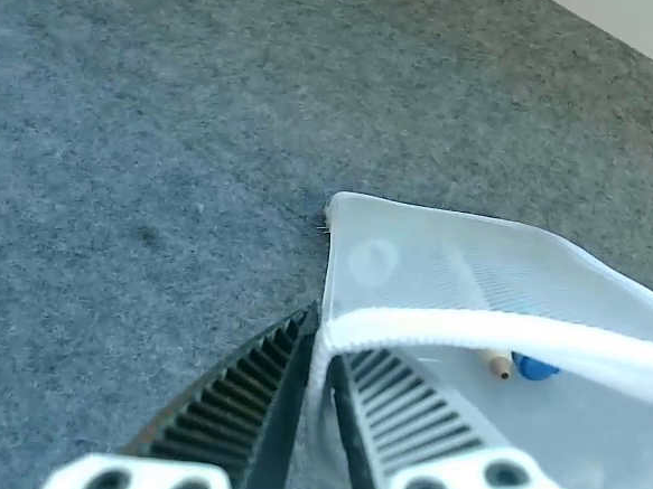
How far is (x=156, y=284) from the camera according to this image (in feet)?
0.875

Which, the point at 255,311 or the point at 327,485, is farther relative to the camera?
the point at 255,311

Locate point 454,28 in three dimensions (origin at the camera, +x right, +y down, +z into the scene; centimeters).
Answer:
(9.6, -16.2, 38.1)

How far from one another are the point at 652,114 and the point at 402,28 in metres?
0.195

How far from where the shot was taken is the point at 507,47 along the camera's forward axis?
0.380m

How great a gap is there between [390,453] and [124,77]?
0.306m

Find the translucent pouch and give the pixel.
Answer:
[459, 274]

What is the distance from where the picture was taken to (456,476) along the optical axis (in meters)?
0.075

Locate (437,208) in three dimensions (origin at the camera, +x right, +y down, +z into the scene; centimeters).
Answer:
(6.9, -2.2, 31.1)

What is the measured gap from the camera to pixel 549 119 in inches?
14.00

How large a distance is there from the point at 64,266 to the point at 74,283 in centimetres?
1.1

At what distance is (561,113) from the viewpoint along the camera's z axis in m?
0.359

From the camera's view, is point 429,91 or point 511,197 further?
point 429,91

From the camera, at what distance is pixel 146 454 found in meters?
0.083

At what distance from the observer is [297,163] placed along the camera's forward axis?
0.311 metres

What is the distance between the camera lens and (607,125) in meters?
0.360

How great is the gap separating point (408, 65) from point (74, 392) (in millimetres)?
289

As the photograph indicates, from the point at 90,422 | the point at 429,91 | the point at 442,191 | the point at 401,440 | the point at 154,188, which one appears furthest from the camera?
the point at 429,91
